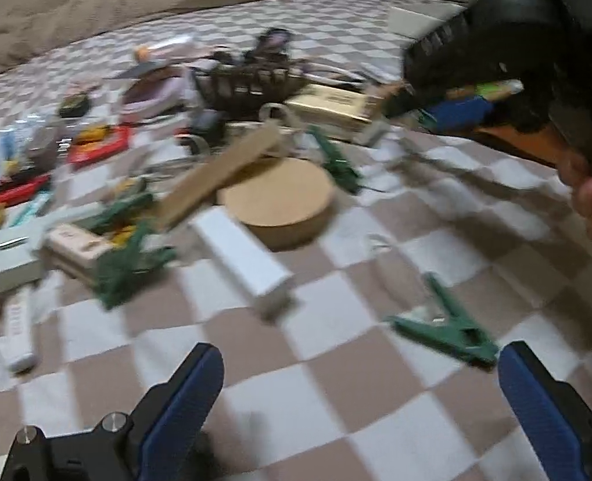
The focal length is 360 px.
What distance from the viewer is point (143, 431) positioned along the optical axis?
7.3 centimetres

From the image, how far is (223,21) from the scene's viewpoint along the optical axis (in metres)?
0.603

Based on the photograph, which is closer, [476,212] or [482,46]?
[482,46]

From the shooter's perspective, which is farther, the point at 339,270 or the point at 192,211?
the point at 192,211

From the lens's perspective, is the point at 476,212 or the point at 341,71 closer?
the point at 476,212

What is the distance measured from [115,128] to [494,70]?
334 millimetres

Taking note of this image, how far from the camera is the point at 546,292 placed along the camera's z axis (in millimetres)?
164

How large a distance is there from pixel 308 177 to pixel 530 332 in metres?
0.156

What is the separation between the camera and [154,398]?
0.087 meters

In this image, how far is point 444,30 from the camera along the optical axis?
0.392 ft

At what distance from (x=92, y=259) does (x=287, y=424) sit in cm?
12.8

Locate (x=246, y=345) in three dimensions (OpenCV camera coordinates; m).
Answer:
(-0.024, 0.048, 0.160)

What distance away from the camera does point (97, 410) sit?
0.441 ft

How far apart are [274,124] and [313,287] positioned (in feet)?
0.364

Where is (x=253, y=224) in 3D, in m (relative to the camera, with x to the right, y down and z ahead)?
(-0.023, -0.009, 0.192)

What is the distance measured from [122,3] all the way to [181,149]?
0.711 metres

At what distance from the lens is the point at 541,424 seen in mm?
69

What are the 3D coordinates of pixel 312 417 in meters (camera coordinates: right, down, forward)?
(0.005, 0.072, 0.133)

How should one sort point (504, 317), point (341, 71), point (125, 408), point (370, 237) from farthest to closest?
point (341, 71) > point (370, 237) > point (504, 317) > point (125, 408)

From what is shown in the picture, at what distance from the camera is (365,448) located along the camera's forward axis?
0.401ft

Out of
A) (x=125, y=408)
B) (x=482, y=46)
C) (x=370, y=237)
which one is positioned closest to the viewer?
(x=482, y=46)

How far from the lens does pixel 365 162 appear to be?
0.840ft

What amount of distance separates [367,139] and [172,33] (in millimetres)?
500
